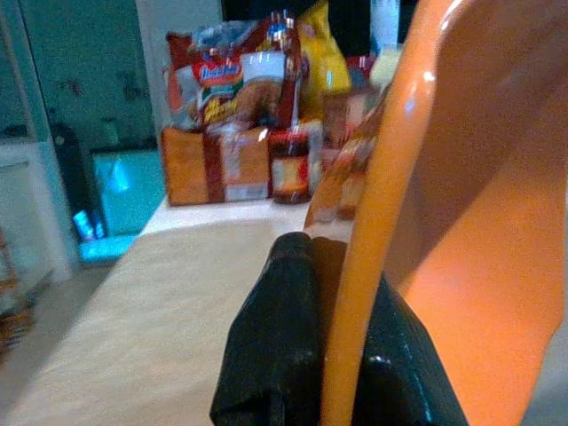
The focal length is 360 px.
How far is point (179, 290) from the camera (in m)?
0.29
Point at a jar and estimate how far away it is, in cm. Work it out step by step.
Pixel: (288, 144)
Opposite edges: (288, 130), (290, 203)
Size in pixels = sqrt((290 - 288)^2 + (203 - 130)^2) = 73 px
Physical size ≈ 10.8 cm
Distance = focal length * physical size / size in pixels = 360 * 10.8 / 73 = 53.3 cm
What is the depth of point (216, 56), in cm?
52.4
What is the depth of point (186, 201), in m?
0.57
